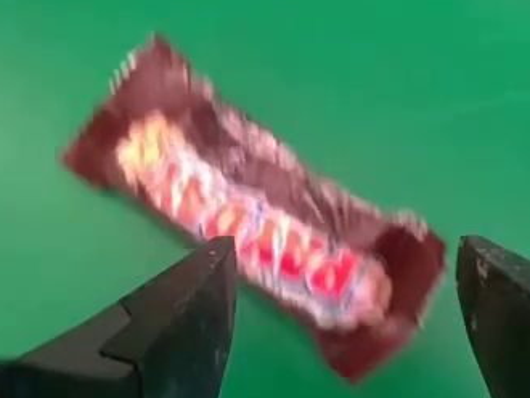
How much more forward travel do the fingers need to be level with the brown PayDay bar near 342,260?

1.1 cm or so.

